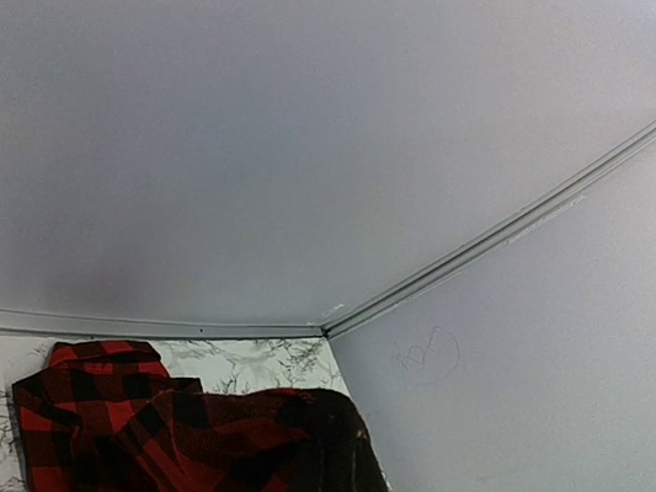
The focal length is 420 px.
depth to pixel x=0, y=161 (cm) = 21.9
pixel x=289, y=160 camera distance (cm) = 35.7
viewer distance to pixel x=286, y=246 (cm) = 51.0
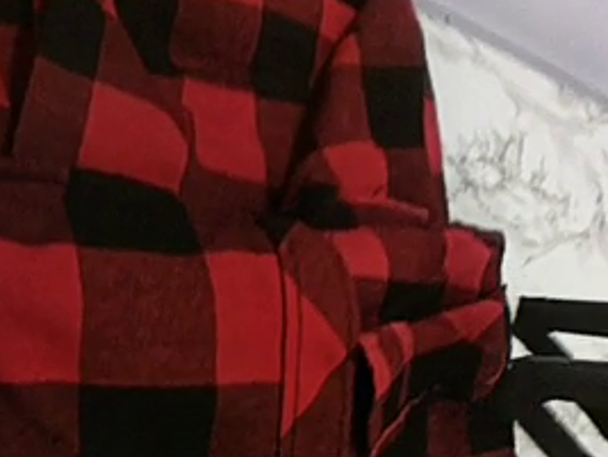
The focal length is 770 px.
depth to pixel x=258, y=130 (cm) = 31.4
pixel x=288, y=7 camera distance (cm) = 31.9
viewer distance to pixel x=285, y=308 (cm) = 23.1
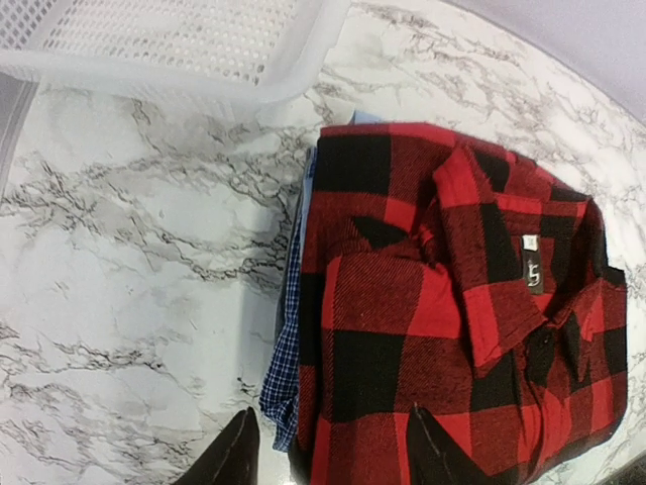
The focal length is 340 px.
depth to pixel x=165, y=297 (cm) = 24.5
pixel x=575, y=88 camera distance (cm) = 43.3
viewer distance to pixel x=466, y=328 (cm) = 14.9
